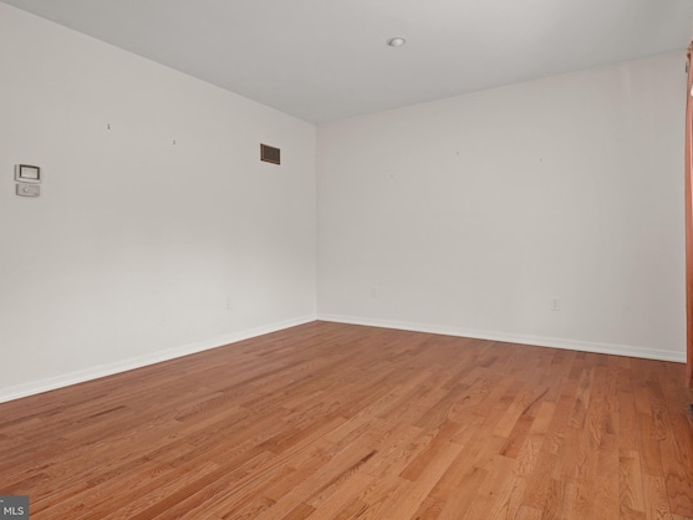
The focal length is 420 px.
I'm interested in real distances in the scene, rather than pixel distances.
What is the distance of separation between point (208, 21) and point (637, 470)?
372cm

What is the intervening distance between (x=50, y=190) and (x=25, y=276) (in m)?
0.64

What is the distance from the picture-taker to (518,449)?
6.85ft

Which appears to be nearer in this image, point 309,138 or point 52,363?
point 52,363

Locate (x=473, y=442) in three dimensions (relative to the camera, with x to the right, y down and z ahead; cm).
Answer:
(66, 94, 217)

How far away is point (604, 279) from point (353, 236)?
2.81 meters

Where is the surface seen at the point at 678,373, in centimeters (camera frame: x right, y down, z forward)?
(261, 90, 331)

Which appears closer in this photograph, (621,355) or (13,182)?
(13,182)

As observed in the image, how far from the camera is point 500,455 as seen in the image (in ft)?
6.64

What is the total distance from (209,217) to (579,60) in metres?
3.76

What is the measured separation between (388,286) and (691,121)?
322 cm

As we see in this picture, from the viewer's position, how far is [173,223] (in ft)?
12.7

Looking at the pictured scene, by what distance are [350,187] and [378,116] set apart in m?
0.95

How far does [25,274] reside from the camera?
2.87m

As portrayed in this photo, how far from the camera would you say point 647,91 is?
3.73 m

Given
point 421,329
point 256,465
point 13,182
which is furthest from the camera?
point 421,329

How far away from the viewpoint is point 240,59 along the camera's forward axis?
3637 millimetres

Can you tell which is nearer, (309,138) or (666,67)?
(666,67)

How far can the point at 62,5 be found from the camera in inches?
110

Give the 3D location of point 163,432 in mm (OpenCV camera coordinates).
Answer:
(-1015, 956, 2295)

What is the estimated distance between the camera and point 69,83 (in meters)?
3.11

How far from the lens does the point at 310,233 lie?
5.64 m

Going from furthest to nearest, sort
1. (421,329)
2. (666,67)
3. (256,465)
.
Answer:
(421,329), (666,67), (256,465)
